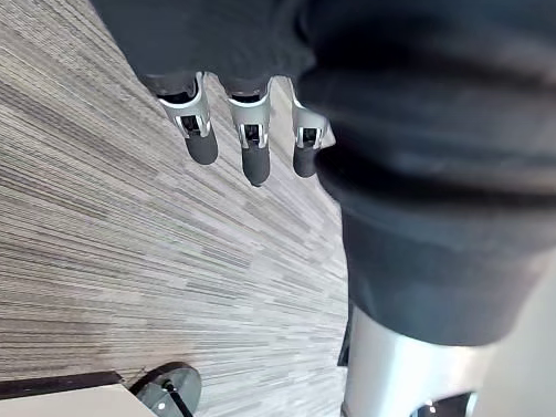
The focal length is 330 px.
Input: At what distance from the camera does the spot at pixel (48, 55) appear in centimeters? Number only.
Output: 58.3
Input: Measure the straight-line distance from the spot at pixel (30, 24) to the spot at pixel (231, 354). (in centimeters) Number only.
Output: 122.7
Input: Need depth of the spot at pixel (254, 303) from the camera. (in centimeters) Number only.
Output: 140.6
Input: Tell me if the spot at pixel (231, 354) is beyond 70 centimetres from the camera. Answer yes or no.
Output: Yes
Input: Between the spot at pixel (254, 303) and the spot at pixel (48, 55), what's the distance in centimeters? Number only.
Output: 109.5
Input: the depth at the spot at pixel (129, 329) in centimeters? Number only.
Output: 88.8
